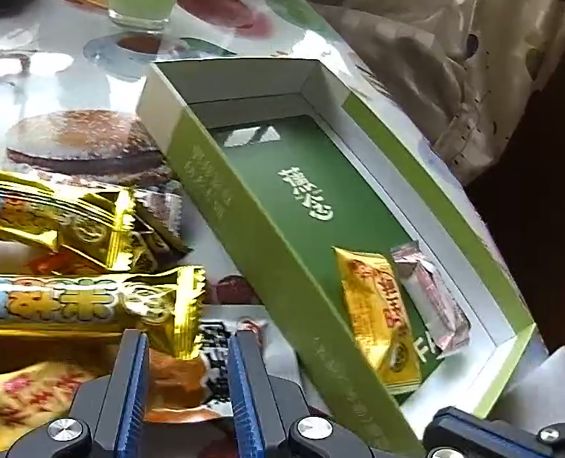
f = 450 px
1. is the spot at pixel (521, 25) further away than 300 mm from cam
yes
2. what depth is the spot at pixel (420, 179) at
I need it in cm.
The spot at pixel (420, 179) sits about 29.0 cm away.
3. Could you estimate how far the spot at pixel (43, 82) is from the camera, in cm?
22.6 cm from the camera.
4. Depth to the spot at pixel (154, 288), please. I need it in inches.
Around 5.7 in.
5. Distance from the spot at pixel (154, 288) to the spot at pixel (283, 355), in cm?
It's about 7.6 cm.
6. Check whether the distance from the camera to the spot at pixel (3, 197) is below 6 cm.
no
